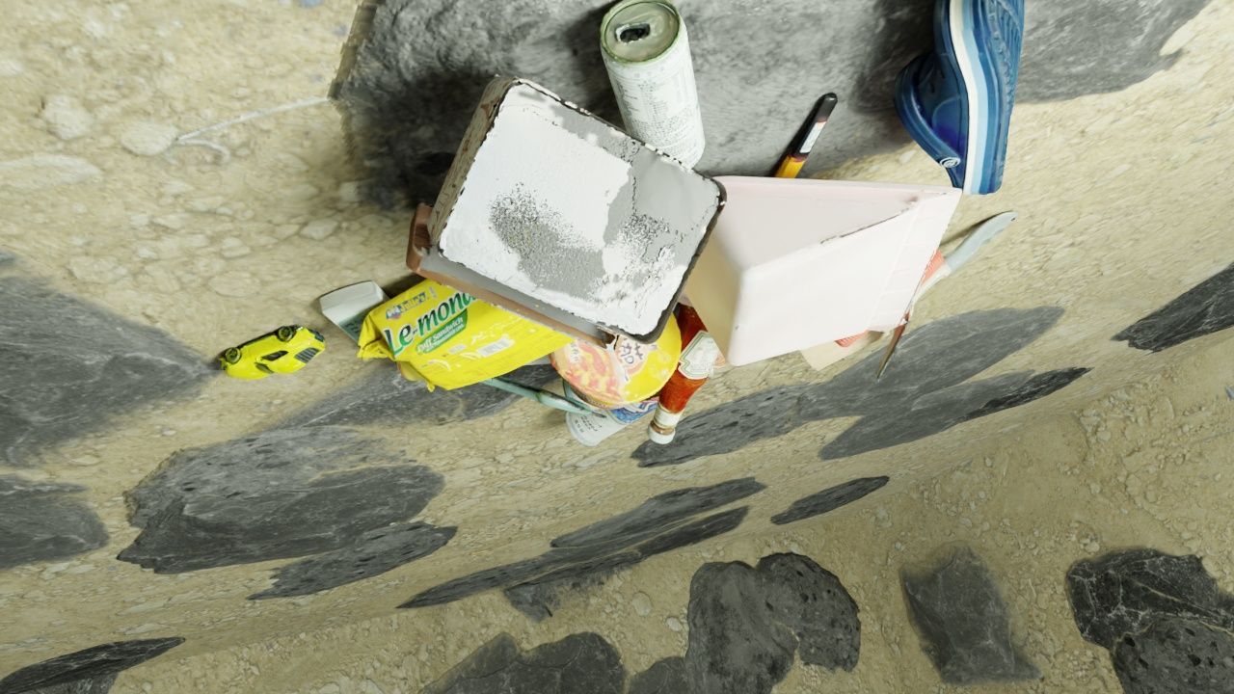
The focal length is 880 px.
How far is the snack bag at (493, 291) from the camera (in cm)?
87.0
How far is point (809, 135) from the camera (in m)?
0.80
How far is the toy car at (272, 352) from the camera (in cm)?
87.5
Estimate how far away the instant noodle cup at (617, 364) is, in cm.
99.3
